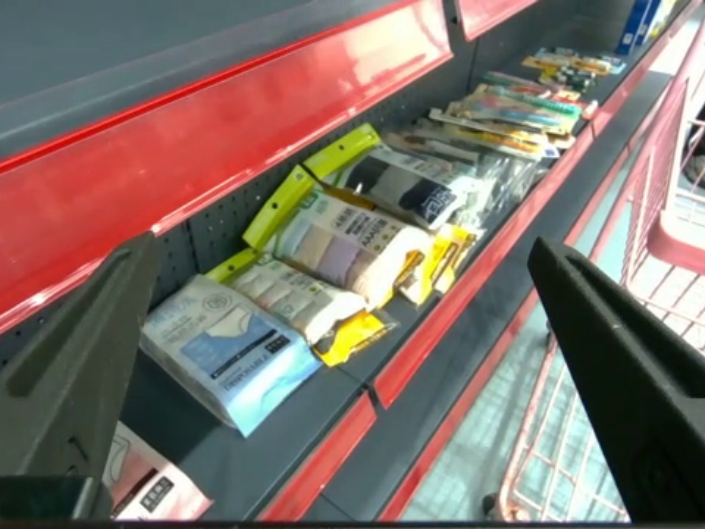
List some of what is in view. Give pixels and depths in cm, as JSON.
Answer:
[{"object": "shelf", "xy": [207, 147], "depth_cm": 18.0}]

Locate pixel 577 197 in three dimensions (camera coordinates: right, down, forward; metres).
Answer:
(0.642, -0.191, 1.458)

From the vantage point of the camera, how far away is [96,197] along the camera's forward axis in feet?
0.500

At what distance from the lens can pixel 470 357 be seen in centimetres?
109.1

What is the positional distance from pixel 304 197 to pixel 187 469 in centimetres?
42.0

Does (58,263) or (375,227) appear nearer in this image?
(58,263)

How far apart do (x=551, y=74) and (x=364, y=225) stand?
2.925 feet

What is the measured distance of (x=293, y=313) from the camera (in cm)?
58.9

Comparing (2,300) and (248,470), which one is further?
(248,470)

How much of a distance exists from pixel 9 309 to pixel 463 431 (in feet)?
3.546

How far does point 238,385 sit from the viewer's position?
1.652 feet

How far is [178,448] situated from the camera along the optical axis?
49.2cm

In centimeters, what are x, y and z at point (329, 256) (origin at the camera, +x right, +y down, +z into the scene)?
(-3.4, -1.0, 67.1)

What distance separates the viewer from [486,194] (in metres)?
0.790

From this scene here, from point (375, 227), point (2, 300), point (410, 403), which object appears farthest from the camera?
point (410, 403)

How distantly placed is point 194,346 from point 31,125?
443mm

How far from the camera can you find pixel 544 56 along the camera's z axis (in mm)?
1368

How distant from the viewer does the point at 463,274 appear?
715 mm
